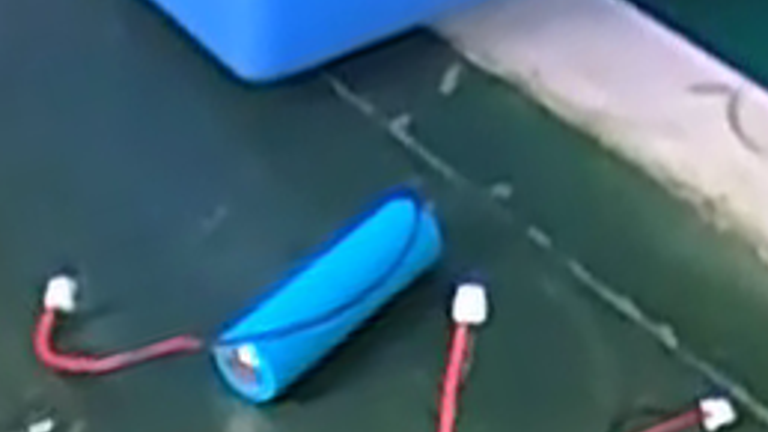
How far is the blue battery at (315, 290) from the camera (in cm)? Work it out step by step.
Edge pixels: (224, 386), (434, 211)
Real size: about 4.9 cm
Size in the image = sqrt((434 - 224)^2 + (386 - 211)^2) = 273 px
Focal length: about 2170 px
Depth = focal length * real size / size in the image = 2170 * 4.9 / 273 = 38.9 cm
